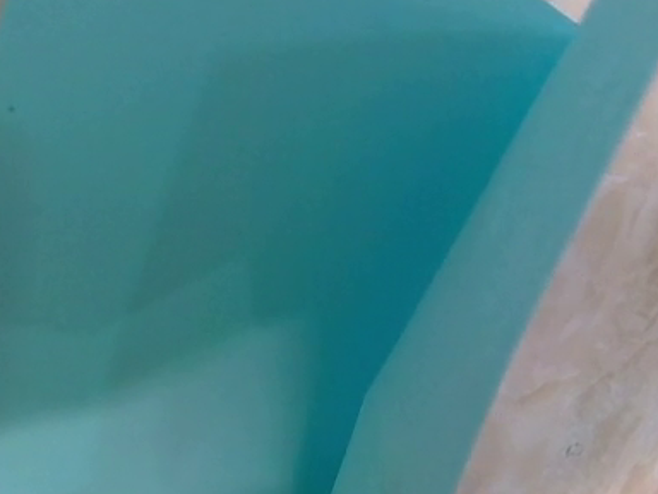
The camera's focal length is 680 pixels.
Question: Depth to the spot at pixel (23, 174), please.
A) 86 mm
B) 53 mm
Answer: A) 86 mm

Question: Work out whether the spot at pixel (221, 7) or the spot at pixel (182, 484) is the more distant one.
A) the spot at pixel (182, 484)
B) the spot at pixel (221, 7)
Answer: A) the spot at pixel (182, 484)

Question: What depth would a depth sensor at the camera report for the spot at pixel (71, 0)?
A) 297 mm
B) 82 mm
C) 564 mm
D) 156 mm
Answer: B) 82 mm

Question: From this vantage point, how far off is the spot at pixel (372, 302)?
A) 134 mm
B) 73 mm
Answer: A) 134 mm

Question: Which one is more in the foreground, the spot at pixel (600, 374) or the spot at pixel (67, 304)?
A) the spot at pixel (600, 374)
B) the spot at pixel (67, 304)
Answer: B) the spot at pixel (67, 304)

